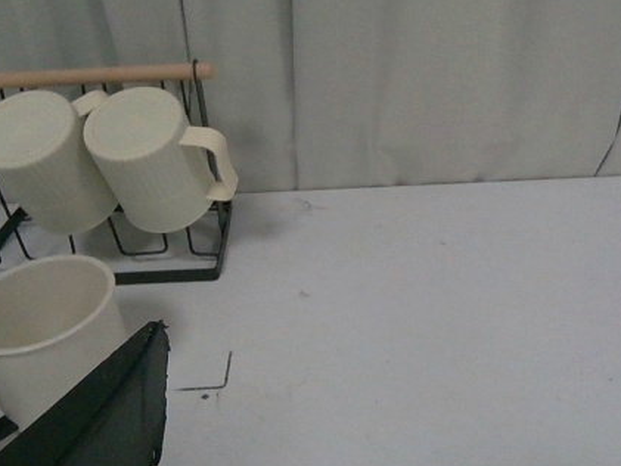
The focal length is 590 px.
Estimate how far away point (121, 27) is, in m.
0.52
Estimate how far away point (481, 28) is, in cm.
54.7
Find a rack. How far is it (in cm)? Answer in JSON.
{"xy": [0, 229], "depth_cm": 57.4}
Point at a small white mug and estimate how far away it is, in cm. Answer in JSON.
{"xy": [30, 137], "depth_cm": 42.8}
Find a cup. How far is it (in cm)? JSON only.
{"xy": [39, 325], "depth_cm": 41.9}
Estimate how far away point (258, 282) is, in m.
0.53
